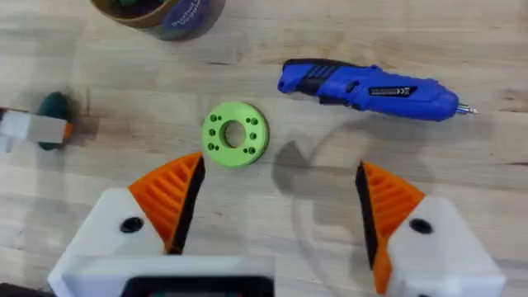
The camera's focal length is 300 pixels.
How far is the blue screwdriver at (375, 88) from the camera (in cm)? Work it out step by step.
Actual size ≈ 20.0 cm
Opposite edges: (282, 74), (460, 102)
Size in the image = √((460 − 282)² + (102 − 74)²) = 180 px
Distance = focal length × actual size / size in the image = 300 × 20.0 / 180 = 33.3 cm
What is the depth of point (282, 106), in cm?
40.7
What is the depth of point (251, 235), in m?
0.417
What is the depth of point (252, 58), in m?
0.417
